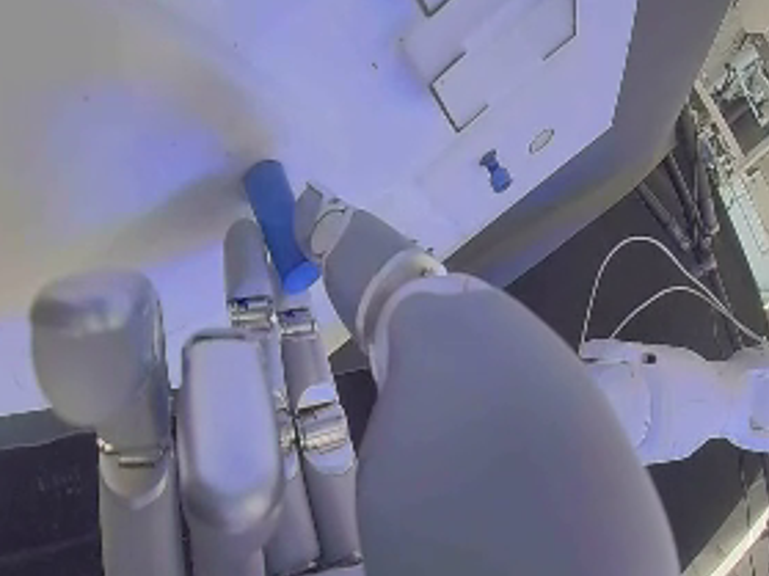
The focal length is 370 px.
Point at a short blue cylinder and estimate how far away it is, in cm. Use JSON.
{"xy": [268, 191], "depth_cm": 12.7}
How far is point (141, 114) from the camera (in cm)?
9.2
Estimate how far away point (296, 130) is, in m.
0.14
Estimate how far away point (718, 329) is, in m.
0.57
